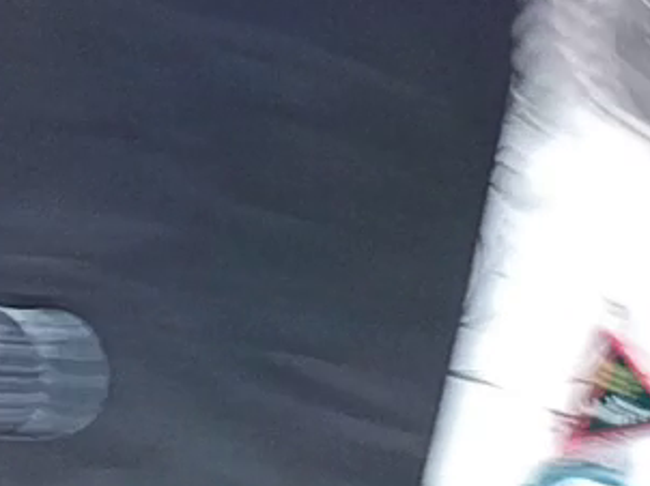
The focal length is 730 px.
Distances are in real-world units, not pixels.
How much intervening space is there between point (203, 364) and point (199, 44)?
5.27 inches

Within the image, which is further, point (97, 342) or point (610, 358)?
point (97, 342)

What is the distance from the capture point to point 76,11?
0.31 meters

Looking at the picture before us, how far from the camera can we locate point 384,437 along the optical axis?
0.28 metres

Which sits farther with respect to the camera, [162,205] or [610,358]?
[162,205]

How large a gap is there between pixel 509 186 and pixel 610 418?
10.1 centimetres

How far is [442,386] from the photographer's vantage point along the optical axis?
0.28 meters

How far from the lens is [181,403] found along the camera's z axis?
294 millimetres

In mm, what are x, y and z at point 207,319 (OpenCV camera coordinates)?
(-48, 31, 295)

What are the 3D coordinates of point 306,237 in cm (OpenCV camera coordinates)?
(-0.7, -0.2, 29.1)

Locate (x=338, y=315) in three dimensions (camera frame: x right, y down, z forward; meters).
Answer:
(0.005, 0.028, 0.288)

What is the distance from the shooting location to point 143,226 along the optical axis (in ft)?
0.99

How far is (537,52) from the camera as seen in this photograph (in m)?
0.28

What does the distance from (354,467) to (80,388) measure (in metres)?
0.12

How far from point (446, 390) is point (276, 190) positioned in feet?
0.34

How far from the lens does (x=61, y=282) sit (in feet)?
1.00

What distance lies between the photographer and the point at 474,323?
0.28 meters

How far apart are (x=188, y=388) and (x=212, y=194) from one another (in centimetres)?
8.0

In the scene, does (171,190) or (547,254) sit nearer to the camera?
(547,254)

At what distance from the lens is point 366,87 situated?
0.956 feet

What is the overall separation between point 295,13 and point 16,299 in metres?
0.17
